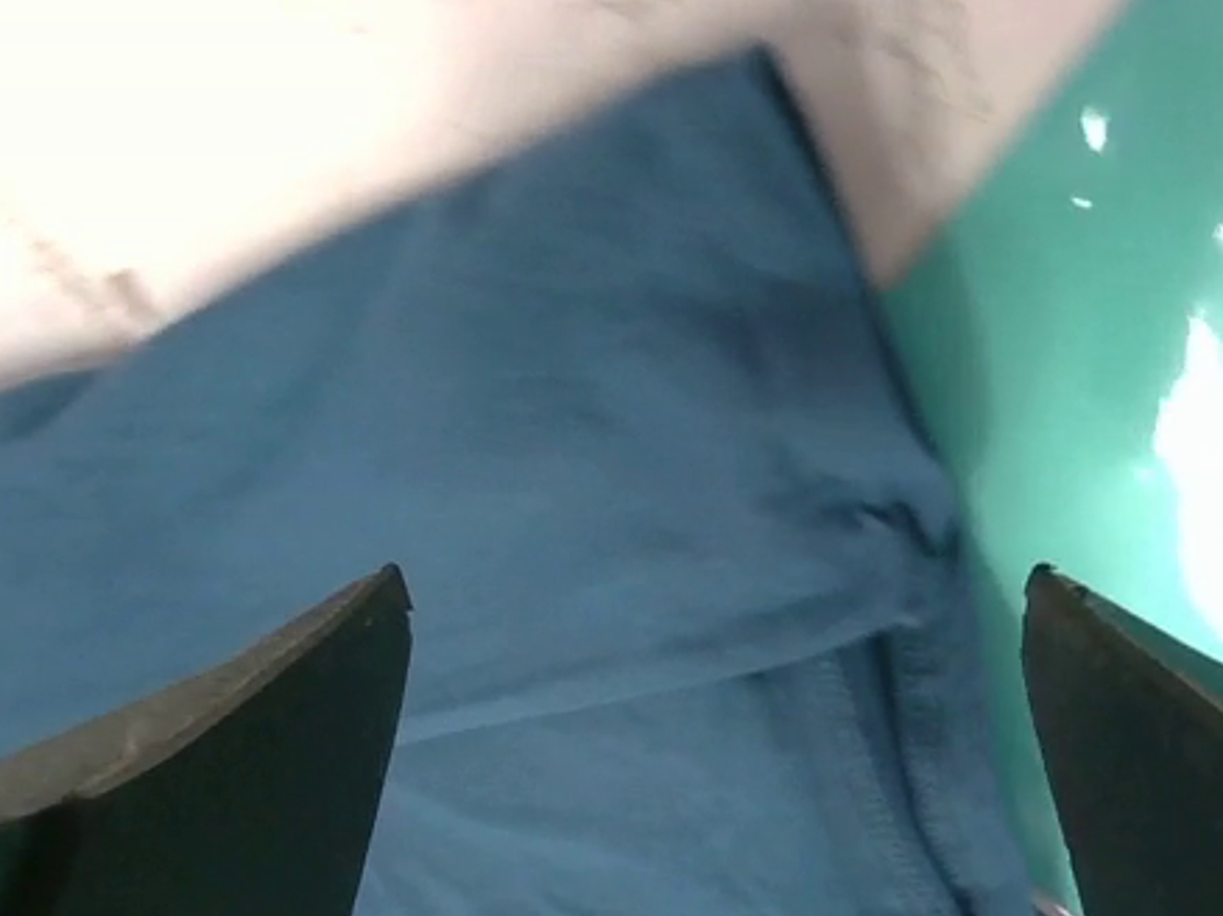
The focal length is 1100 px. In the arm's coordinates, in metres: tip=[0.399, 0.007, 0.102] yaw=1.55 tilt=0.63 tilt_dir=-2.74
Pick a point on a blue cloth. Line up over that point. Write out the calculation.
Blue cloth: at (696, 867)
Spot straight below the gripper: (833, 432)
Gap right in the picture ≈ -0.033 m
Gap up in the picture ≈ -0.120 m
Picture right, in the arm's axes = (cos(yaw), sin(yaw)) = (cos(1.55), sin(1.55)) = (0.021, 1.000)
Picture up, in the arm's axes = (-sin(yaw), cos(yaw)) = (-1.000, 0.021)
Move = gap right × picture right + gap up × picture up = -0.033 × (0.021, 1.000) + (-0.120) × (-1.000, 0.021) = (0.119, -0.036) m
Goal = tip + move = (0.399, 0.007) + (0.119, -0.036) = (0.518, -0.029) m
Length of the move = √(0.119² + (-0.036)²) = 0.124 m
Lined up before moving (within 0.02 m)? 0.124 ≥ 0.02, so no
